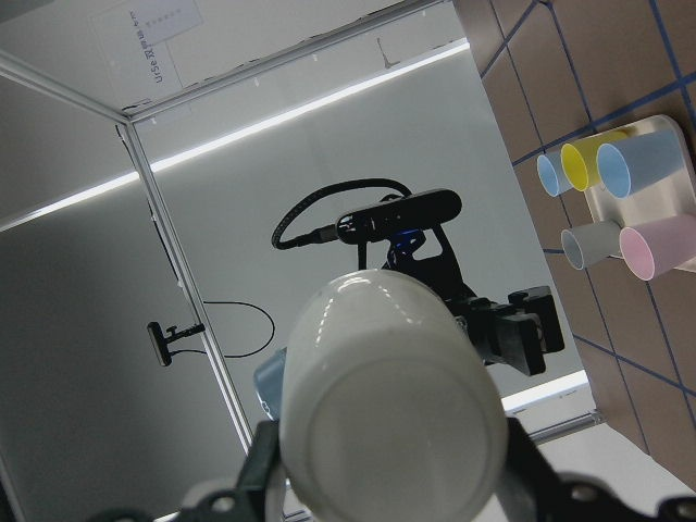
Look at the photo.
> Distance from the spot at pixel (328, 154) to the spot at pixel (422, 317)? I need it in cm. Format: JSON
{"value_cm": 244}
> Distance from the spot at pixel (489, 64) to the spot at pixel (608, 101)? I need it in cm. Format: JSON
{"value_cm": 49}
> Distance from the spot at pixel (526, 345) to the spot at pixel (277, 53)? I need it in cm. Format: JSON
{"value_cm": 128}
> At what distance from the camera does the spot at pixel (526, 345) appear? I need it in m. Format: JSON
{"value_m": 0.23}
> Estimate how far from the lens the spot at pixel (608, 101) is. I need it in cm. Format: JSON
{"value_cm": 77}
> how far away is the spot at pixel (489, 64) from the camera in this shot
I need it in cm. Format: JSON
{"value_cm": 120}
